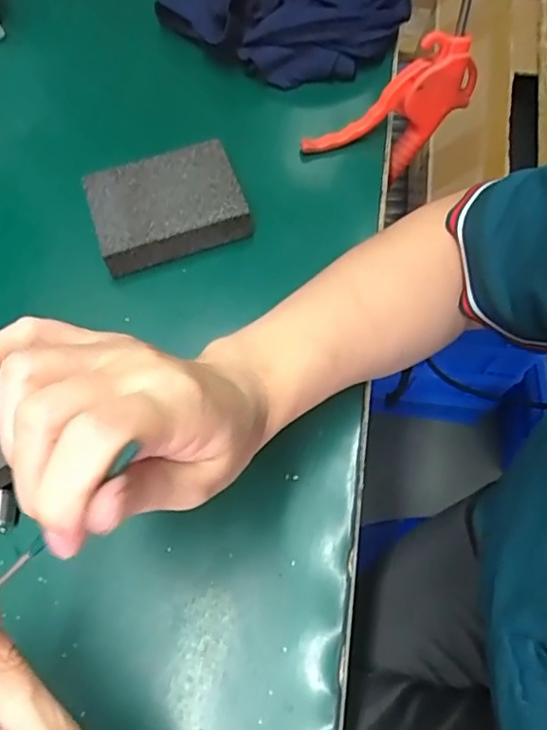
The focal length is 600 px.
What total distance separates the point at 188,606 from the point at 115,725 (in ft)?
0.208

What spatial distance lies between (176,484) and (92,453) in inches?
1.75

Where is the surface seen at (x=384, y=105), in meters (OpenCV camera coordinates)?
(0.078, -0.183, 0.419)

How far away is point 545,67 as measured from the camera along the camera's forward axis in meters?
0.633

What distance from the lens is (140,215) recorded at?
1.274 feet

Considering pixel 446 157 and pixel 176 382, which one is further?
pixel 446 157

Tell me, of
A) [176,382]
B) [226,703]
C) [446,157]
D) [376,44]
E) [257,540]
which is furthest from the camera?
[446,157]

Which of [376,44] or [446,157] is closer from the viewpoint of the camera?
[376,44]

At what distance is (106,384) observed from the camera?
0.656 ft

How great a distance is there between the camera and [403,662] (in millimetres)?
423

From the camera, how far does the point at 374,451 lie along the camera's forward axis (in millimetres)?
1074

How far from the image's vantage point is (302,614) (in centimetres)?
31.4

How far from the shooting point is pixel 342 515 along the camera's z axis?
33.3 centimetres

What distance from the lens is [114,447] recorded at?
174 mm

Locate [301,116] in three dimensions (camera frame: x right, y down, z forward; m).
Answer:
(0.023, -0.202, 0.480)

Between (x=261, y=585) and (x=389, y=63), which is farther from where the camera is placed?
(x=389, y=63)

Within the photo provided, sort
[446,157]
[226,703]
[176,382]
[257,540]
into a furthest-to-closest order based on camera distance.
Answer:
1. [446,157]
2. [257,540]
3. [226,703]
4. [176,382]

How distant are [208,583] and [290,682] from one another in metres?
0.063

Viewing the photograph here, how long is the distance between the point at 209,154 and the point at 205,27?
0.131m

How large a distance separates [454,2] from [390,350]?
0.536 m

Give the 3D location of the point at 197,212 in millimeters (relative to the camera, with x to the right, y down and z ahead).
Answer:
(-50, -100, 390)

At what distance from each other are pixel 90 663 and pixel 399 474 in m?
0.828

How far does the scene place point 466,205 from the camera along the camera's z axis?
33.3 centimetres
